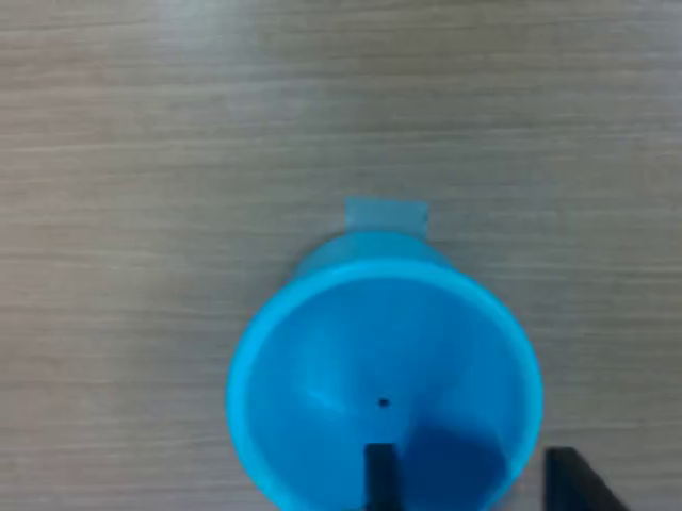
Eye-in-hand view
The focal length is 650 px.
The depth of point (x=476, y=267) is 10.7 in.
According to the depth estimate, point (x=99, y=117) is 10.1 in from the camera.
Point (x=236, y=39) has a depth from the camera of 9.7 in.
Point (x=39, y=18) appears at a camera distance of 9.7 in.
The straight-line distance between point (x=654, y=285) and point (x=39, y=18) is 10.4 in.
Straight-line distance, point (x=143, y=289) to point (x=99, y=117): 2.8 in.
